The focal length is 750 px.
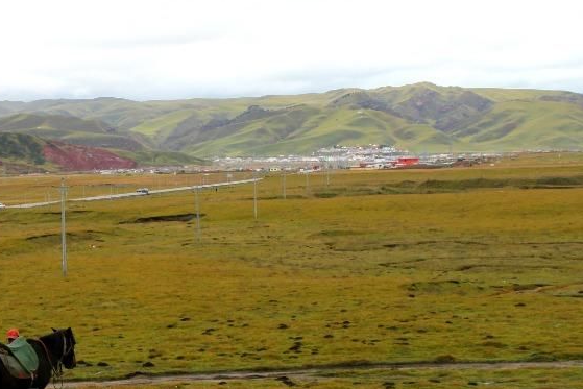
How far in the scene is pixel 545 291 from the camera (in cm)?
5441

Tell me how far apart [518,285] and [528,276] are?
412 centimetres

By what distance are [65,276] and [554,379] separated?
4378 centimetres

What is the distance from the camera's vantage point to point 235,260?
73692mm

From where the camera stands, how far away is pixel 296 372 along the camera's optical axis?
32839 millimetres

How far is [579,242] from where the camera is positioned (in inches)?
3165

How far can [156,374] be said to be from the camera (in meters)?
32.3

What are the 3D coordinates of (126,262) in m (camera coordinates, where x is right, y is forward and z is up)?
(-16.33, 72.47, -6.73)

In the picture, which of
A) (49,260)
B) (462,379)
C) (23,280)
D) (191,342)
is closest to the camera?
(462,379)

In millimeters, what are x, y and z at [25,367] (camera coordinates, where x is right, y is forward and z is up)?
(-6431, 17523, -4197)

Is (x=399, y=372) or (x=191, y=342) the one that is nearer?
(x=399, y=372)

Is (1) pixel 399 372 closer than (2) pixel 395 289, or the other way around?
(1) pixel 399 372

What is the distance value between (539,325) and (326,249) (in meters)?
39.6

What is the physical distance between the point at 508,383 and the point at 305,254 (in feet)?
157

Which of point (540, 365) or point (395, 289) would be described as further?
point (395, 289)

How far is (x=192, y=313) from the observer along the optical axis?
47.8 metres

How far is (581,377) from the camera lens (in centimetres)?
3023

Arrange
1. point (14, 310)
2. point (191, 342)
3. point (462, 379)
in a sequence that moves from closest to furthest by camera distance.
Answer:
point (462, 379)
point (191, 342)
point (14, 310)

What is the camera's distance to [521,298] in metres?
50.8

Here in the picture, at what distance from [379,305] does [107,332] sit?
57.4 feet

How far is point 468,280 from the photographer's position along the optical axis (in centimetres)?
5938

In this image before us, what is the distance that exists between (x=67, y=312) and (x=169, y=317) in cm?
732

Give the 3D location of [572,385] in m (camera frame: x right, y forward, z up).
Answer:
(9.77, 28.17, -6.75)
